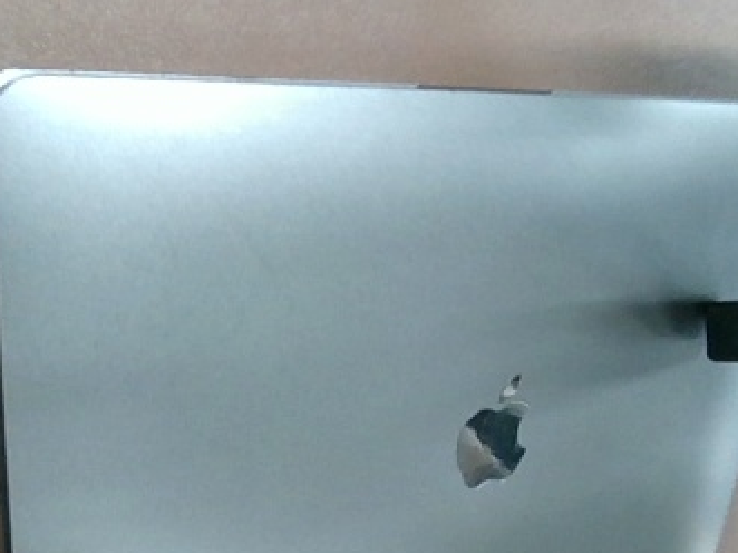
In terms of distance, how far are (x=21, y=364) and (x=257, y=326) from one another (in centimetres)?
6.6

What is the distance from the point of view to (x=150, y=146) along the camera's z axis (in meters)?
0.213

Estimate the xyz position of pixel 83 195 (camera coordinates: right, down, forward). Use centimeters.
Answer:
(-6.9, -2.0, 20.5)

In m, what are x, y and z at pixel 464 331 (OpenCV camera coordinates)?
(0.030, 0.018, 0.285)

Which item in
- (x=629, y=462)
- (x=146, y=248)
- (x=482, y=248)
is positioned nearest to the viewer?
(x=146, y=248)

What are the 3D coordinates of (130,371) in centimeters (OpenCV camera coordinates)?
(-6.2, 2.5, 22.0)

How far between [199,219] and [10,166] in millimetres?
50

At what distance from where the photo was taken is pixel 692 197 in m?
0.339

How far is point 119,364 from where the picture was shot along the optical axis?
21.7 cm

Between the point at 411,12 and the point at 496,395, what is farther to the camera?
the point at 496,395

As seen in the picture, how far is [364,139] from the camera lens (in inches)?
9.80

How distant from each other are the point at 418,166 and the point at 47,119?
0.109 metres

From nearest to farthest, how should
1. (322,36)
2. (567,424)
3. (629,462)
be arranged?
(322,36)
(567,424)
(629,462)

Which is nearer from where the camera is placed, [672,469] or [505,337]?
[505,337]

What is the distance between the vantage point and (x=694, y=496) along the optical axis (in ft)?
1.257

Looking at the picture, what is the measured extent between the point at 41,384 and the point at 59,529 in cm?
4.1

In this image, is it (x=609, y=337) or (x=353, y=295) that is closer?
(x=353, y=295)

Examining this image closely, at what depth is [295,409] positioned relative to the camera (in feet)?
0.826

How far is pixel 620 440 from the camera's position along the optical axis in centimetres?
34.4

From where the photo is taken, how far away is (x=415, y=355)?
27.5 centimetres

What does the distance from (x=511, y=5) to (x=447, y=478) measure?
0.152 meters

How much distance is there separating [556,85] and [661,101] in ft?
0.145

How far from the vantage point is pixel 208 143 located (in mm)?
222
